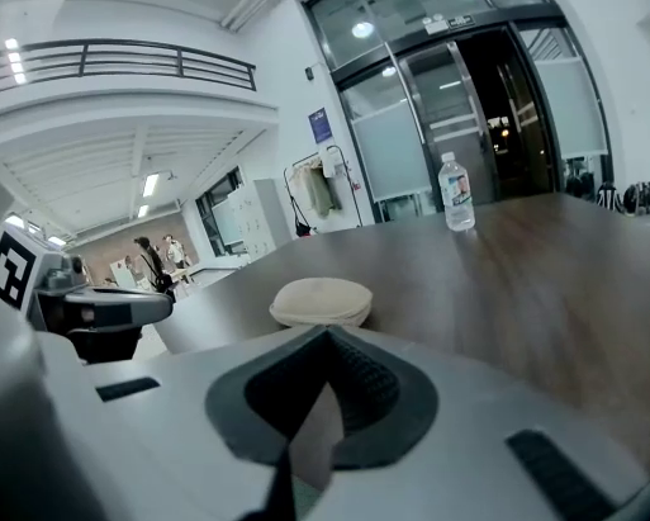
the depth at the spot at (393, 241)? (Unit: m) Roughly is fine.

0.5 metres

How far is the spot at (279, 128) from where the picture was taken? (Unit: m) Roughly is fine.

2.7 metres

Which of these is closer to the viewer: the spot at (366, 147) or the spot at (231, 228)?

The spot at (366, 147)

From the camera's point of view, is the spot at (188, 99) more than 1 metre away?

Yes

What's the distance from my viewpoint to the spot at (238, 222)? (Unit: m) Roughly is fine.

3.6 metres

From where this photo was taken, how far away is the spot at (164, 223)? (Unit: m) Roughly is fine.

5.6 metres

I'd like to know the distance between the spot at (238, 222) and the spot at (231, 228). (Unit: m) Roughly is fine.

2.2 metres

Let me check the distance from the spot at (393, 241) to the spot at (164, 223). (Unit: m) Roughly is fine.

7.9 metres

